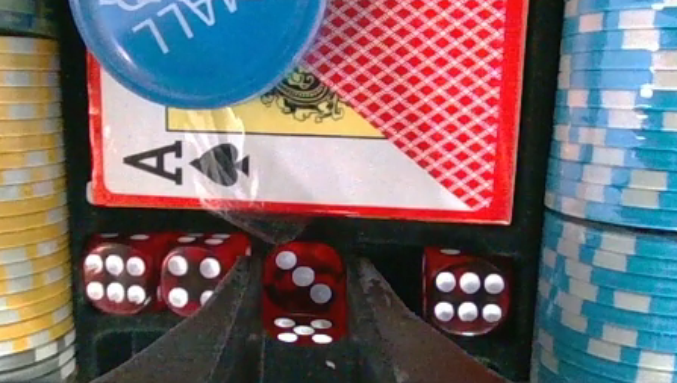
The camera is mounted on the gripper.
1. How much distance separates the camera from the spot at (73, 77), in inches?
Depth: 5.6 inches.
2. Can you see whether the spot at (409, 365) or the spot at (446, 317) is farther from the camera?
Farther: the spot at (446, 317)
3. Which one is closer up, the spot at (84, 112) or the spot at (664, 124)?
Looks like the spot at (664, 124).
